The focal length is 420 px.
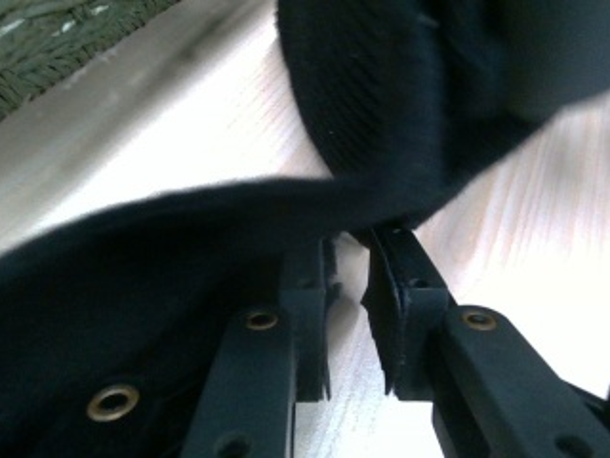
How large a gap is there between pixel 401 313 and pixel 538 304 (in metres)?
0.086

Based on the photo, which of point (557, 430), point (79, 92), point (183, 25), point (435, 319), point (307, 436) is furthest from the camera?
point (183, 25)

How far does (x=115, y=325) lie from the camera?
0.082 metres

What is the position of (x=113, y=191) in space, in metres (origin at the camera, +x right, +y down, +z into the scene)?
(-0.047, -0.009, 0.101)

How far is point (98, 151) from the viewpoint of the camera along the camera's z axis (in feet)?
0.363

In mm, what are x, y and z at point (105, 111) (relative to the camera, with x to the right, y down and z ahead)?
(-56, -33, 117)

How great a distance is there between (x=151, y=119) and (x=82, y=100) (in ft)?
0.062

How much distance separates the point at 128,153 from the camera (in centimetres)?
11.3

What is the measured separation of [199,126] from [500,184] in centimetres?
11.1

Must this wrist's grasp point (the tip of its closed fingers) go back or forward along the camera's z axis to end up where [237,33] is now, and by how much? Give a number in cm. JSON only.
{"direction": "forward", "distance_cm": 3.5}

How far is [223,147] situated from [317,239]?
48mm

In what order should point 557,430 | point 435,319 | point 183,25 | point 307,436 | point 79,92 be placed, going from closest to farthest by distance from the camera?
point 557,430 → point 435,319 → point 307,436 → point 79,92 → point 183,25

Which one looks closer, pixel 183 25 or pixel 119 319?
pixel 119 319

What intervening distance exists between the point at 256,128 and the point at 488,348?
0.312 feet

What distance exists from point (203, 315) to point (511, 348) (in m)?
0.058

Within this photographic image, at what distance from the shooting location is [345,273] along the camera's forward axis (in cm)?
9.9

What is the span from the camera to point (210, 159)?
121 mm

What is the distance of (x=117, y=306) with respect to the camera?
83 mm

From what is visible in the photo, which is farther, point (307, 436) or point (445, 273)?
point (445, 273)

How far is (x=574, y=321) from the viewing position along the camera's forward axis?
135 millimetres

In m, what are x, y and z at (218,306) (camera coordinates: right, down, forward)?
(-0.018, 0.016, 0.087)

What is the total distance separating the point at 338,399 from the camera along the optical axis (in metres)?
0.100

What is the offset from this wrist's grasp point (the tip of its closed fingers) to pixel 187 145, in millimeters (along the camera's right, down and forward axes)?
(-44, -32, 7)

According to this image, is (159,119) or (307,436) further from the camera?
(159,119)

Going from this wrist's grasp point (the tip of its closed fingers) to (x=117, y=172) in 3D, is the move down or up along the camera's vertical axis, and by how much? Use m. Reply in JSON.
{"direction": "up", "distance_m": 0.022}

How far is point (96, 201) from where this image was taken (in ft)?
0.314

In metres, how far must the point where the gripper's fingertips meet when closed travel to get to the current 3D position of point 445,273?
0.036
